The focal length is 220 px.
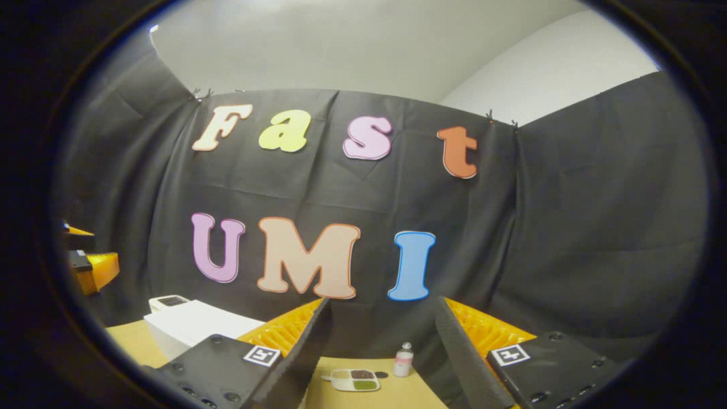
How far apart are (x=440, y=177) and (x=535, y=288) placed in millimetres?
633

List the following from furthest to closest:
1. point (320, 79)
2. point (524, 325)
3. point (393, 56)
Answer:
point (320, 79) → point (393, 56) → point (524, 325)

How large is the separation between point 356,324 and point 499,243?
702mm

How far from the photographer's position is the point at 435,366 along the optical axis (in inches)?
26.56

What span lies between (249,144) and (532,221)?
1.247 metres

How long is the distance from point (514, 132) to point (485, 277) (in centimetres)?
85.2

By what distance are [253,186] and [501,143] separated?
1166 mm

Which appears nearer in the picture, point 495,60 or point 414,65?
point 495,60

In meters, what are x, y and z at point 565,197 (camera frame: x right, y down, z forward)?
(0.721, -0.034, 0.523)

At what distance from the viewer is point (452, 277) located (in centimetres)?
74.7

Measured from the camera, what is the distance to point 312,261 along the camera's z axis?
2.442 ft

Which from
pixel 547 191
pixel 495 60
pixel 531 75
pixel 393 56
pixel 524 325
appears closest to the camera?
pixel 524 325

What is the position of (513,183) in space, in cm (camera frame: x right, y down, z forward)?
(68.6, -11.2, 81.7)

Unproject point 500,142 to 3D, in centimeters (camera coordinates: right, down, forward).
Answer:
(67.9, -36.5, 88.4)

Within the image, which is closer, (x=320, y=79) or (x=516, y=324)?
(x=516, y=324)

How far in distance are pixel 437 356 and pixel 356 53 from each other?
8.266 feet

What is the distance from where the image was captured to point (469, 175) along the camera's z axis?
83.5cm

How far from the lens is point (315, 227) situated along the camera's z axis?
0.767 metres

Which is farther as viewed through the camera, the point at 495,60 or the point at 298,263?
the point at 495,60

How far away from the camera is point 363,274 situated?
0.745m

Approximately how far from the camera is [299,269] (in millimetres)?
736

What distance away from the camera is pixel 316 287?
727mm

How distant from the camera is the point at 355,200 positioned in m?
0.796
